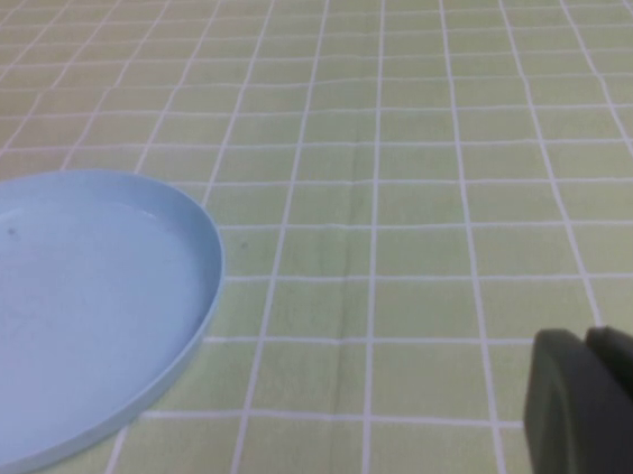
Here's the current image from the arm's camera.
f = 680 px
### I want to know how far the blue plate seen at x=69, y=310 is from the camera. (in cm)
32.8 centimetres.

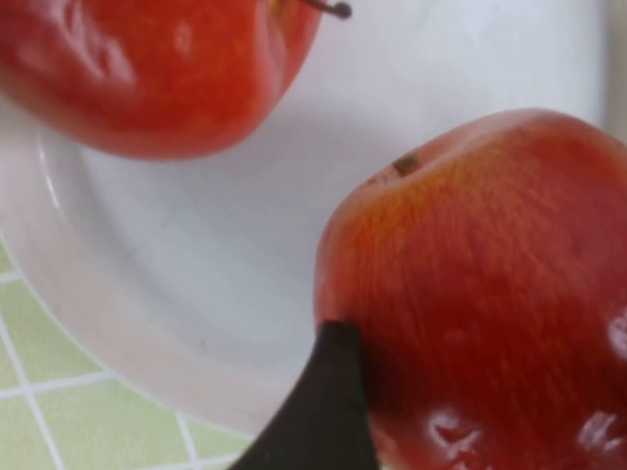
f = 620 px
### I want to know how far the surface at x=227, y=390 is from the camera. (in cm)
19.2 centimetres.

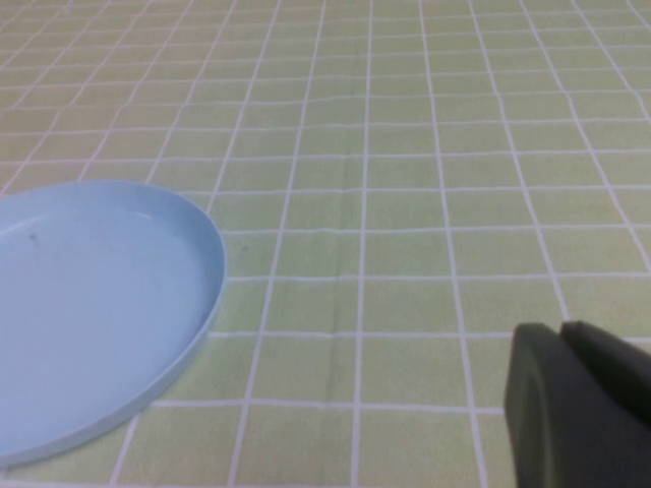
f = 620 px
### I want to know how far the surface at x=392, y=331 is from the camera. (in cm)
30.2 centimetres.

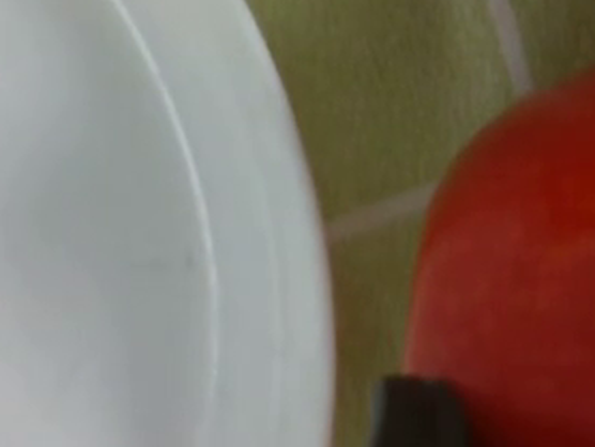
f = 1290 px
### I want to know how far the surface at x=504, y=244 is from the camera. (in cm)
10.6 centimetres.

